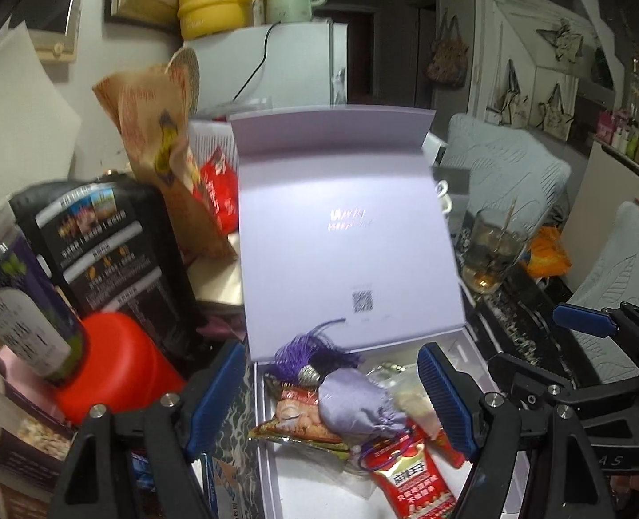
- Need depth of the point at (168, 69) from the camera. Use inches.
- 5.3 inches, roughly.
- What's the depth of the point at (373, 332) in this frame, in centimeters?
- It's about 24.7 centimeters away.
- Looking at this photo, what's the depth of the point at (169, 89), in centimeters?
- Looks like 14.5 centimeters.
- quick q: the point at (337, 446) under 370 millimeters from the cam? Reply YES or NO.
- YES
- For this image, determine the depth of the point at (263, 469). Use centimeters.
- Close to 16.4 centimeters.
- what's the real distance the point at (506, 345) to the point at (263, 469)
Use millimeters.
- approx 327 millimeters
